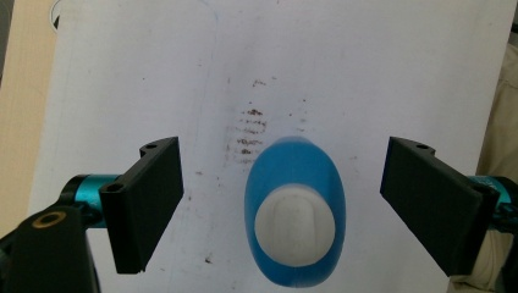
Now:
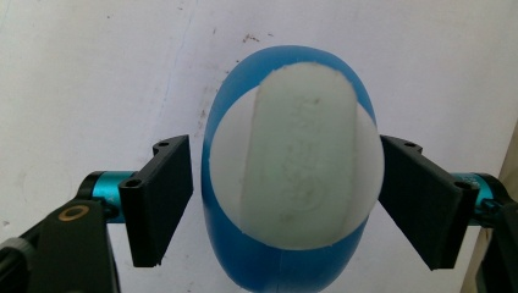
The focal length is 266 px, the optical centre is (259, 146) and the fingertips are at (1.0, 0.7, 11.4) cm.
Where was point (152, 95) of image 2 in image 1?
[185, 138]
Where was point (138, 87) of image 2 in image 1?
[174, 132]
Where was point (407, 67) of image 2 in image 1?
[390, 92]
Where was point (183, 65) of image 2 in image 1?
[207, 110]
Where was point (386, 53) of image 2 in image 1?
[371, 82]
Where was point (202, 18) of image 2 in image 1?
[217, 71]
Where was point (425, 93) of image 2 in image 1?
[407, 111]
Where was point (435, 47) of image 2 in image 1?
[411, 72]
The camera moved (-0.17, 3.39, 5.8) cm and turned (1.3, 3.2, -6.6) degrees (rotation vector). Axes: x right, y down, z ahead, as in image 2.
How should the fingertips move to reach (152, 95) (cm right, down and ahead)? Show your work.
Match in image 1: (185, 138)
Lens distortion: small
Without the rotation = (185, 138) rotated by (-1.3, -3.2, 6.6) degrees = (170, 134)
Disparity in y = 134 − 95 = 39 px
Pixels from centre = 134 − 146 = -12 px
Depth = (focal length × move down − pixels from centre × move ahead) ÷ disparity = (266 × 3.39 − (-12) × 5.8) ÷ 39 = (901.74 − (-69.6)) ÷ 39 = 971.34 ÷ 39 = 24.9 cm
Right of the camera = (x − centre x) × depth ÷ focal length = (152 − 259) × 24.9 ÷ 266 = -10.0 cm
Down from the camera = (y − centre y) × depth ÷ focal length = (95 − 146) × 24.9 ÷ 266 = -4.8 cm
Offset = (right, down, depth) − fingertips = (-10.0, -4.8, 24.9) − (1.0, 0.7, 11.4) = (-11.0, -5.5, 13.5) cm
Between the fingers? no
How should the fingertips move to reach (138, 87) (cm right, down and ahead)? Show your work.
Match in image 1: (174, 132)
Lens distortion: small
Without the rotation = (174, 132) rotated by (-1.3, -3.2, 6.6) degrees = (159, 127)
Disparity in y = 127 − 87 = 40 px
Pixels from centre = 127 − 146 = -19 px
Depth = (focal length × move down − pixels from centre × move ahead) ÷ disparity = (266 × 3.39 − (-19) × 5.8) ÷ 40 = (901.74 − (-110.2)) ÷ 40 = 1011.94 ÷ 40 = 25.3 cm
Right of the camera = (x − centre x) × depth ÷ focal length = (138 − 259) × 25.3 ÷ 266 = -11.5 cm
Down from the camera = (y − centre y) × depth ÷ focal length = (87 − 146) × 25.3 ÷ 266 = -5.6 cm
Offset = (right, down, depth) − fingertips = (-11.5, -5.6, 25.3) − (1.0, 0.7, 11.4) = (-12.5, -6.3, 13.9) cm
Between the fingers? no
